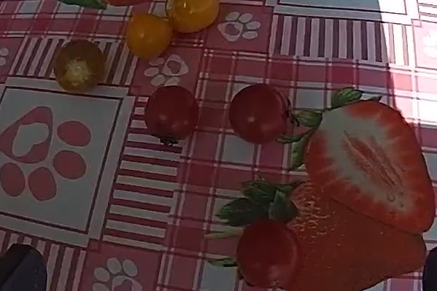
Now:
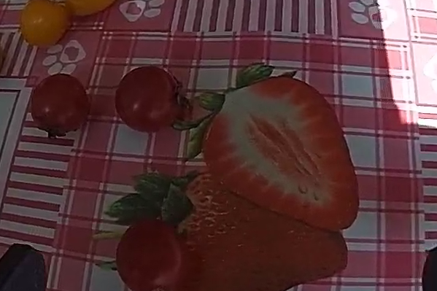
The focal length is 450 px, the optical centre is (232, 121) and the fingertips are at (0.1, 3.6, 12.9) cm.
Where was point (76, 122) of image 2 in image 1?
[186, 131]
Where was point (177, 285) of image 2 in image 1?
[289, 279]
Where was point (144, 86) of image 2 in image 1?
[257, 102]
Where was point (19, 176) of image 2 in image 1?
[126, 179]
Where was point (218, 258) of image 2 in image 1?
[319, 255]
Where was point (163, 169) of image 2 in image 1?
[269, 177]
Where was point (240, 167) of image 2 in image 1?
[337, 177]
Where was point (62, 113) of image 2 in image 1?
[175, 122]
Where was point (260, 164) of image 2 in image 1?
[354, 175]
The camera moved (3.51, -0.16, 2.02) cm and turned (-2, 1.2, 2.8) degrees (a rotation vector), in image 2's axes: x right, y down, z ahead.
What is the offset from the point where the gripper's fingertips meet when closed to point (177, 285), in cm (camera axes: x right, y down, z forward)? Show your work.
Match in image 1: (289, 279)
Lens distortion: noticeable, but triangulation still works here
Corrected for the turn = (289, 279) rotated by (2, -1.2, -2.8) degrees = (286, 258)
Parallax in x = 286 − 177 = 109 px
Pixels from centre = 286 − 232 = 54 px
Depth = (focal length × move right − pixels from centre × move ahead) ÷ parallax = (450 × 3.51 − 54 × 2.02) ÷ 109 = (1579.5 − 109.08) ÷ 109 = 1470.42 ÷ 109 = 13.5 cm
Right of the camera ≈ -1.7 cm
Down from the camera ≈ 5.2 cm
From the fingertips = (right, down, depth) − fingertips = (-1.7, 5.2, 13.5) − (0.1, 3.6, 12.9) = (-1.8, 1.6, 0.6) cm
Is that point where the fingertips would close? maybe
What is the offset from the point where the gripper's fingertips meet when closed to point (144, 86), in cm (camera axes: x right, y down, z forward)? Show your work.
Match in image 1: (257, 102)
Lens distortion: small
Corrected for the turn = (257, 102) rotated by (2, -1.2, -2.8) degrees = (246, 85)
Parallax in x = 246 − 144 = 102 px
Pixels from centre = 246 − 232 = 14 px
Depth = (focal length × move right − pixels from centre × move ahead) ÷ parallax = (450 × 3.51 − 14 × 2.02) ÷ 102 = (1579.5 − 28.28) ÷ 102 = 1551.22 ÷ 102 = 15.2 cm
Right of the camera = (x − centre x) × depth ÷ focal length = (144 − 232) × 15.2 ÷ 450 = -3.0 cm
Down from the camera = (y − centre y) × depth ÷ focal length = (86 − 121) × 15.2 ÷ 450 = -1.2 cm
From the fingertips = (right, down, depth) − fingertips = (-3.0, -1.2, 15.2) − (0.1, 3.6, 12.9) = (-3.1, -4.8, 2.3) cm
Is that point where the fingertips would close? no
